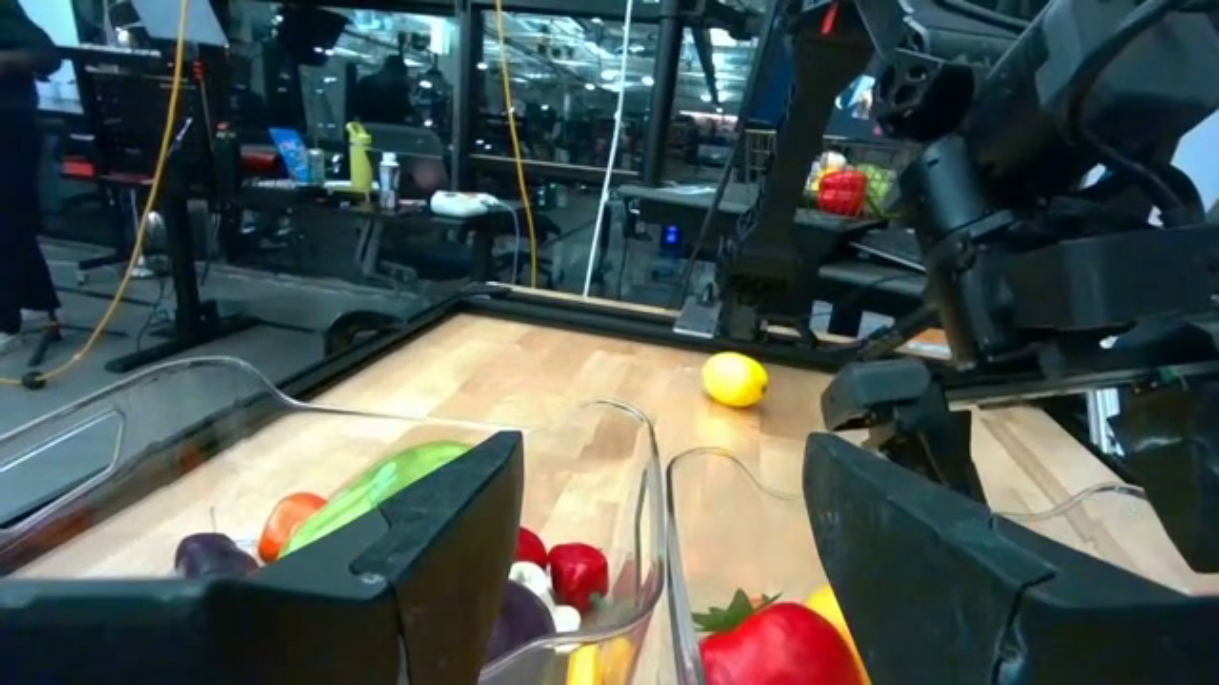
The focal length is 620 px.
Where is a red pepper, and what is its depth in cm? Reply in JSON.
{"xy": [578, 560], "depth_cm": 32.2}
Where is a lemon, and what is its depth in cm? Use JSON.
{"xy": [734, 379], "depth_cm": 58.3}
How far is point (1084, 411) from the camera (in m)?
0.645
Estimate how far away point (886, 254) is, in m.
1.046
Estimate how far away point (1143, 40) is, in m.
0.214
